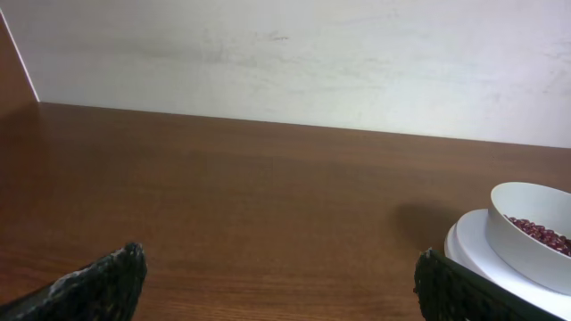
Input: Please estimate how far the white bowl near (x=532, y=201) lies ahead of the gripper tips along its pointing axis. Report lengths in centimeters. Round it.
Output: 19 cm ahead.
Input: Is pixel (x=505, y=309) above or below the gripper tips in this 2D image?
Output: Pixel (x=505, y=309) appears below the gripper tips in the 2D image.
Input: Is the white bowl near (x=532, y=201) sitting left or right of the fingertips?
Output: I'm going with right.
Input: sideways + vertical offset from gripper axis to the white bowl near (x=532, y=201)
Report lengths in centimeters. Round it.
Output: It's 27 cm to the right and 10 cm down.
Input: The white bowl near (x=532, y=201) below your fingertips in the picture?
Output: No.
